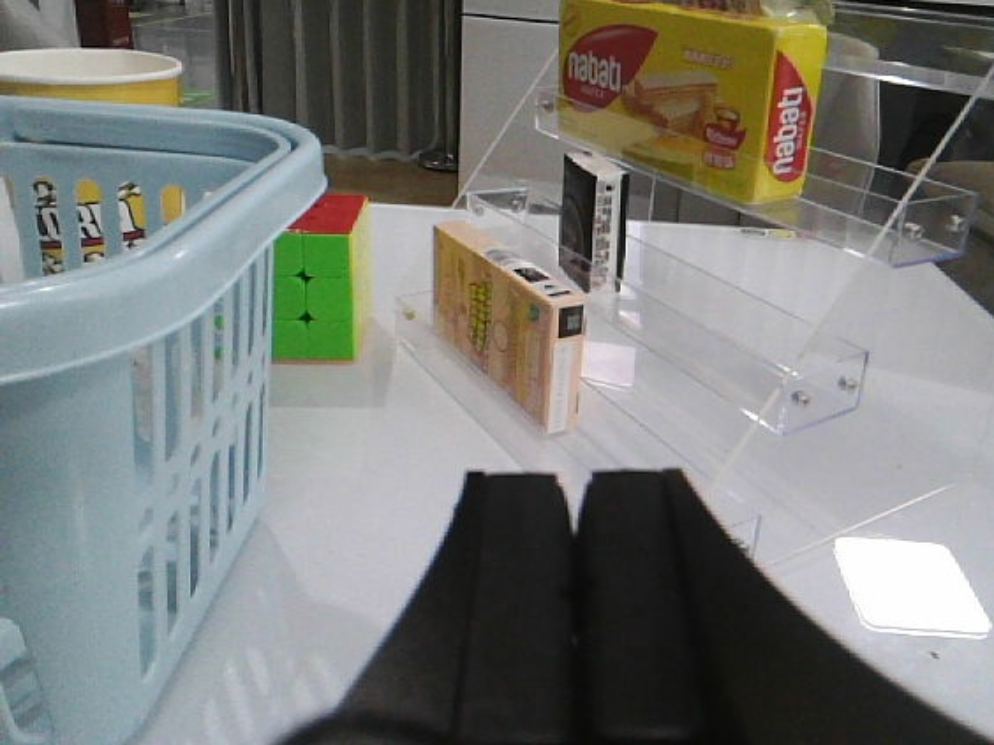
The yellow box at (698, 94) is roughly 91 millimeters across.
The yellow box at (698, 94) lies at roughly 477 millimeters from the camera.
